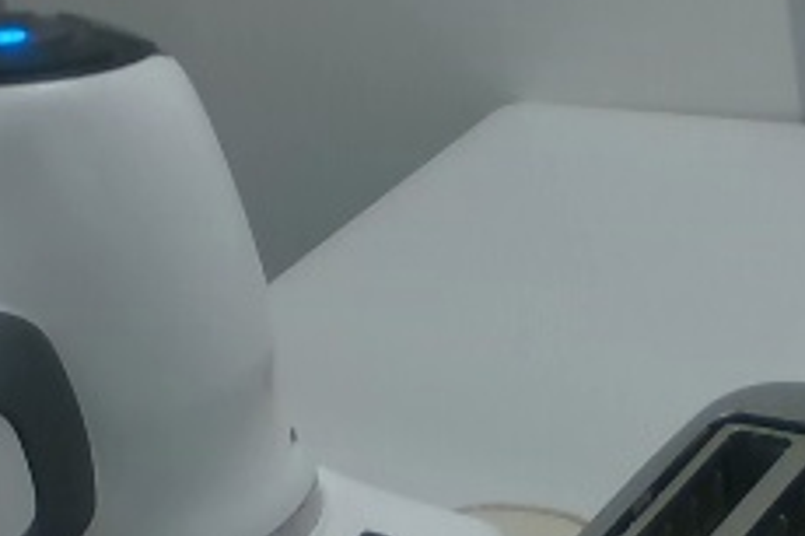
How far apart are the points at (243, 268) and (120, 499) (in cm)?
6.3
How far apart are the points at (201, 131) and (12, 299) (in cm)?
6.2
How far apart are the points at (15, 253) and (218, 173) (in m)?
0.057
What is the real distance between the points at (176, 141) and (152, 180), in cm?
1.2
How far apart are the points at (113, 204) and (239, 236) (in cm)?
4.1
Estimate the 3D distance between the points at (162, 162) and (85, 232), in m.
0.025
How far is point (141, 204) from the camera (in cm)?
48.4
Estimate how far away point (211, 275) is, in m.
0.501
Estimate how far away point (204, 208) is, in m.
0.498
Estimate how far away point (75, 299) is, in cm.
48.3
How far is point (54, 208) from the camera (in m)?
0.474
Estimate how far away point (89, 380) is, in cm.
49.2
